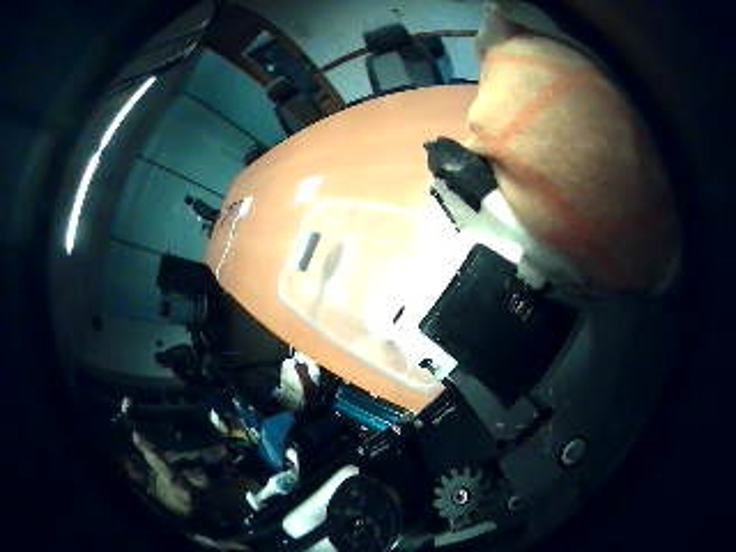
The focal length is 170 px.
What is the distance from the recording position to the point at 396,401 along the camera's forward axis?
1.331 ft

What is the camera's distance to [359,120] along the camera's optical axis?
778 millimetres

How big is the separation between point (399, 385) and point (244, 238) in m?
1.26

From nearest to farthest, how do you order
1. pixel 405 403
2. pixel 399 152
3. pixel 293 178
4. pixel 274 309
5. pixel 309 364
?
pixel 405 403, pixel 399 152, pixel 274 309, pixel 293 178, pixel 309 364

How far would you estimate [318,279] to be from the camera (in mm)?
560

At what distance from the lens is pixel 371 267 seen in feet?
1.73

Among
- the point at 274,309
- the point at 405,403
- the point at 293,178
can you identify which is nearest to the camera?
the point at 405,403

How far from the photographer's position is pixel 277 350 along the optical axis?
1.80 m

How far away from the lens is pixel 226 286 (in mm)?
1067

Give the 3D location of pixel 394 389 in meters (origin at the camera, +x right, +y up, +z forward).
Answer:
(0.082, -0.329, 0.418)

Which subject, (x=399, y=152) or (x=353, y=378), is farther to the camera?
(x=399, y=152)

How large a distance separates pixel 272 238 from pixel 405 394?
916mm

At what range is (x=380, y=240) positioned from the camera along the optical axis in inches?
20.74

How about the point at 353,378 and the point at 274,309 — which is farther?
the point at 274,309

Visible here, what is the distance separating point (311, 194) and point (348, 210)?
475 mm

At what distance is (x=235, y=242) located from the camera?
3.732 ft

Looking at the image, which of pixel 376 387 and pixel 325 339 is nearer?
pixel 376 387

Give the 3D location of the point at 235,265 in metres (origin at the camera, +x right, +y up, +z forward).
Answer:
(-0.910, 0.040, 1.041)

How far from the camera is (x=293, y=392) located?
3.415 ft

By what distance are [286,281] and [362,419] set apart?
51.2 cm

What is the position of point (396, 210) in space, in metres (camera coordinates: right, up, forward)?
(0.065, 0.125, 0.341)

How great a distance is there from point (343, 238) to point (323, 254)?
0.09 meters

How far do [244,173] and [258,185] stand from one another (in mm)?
818
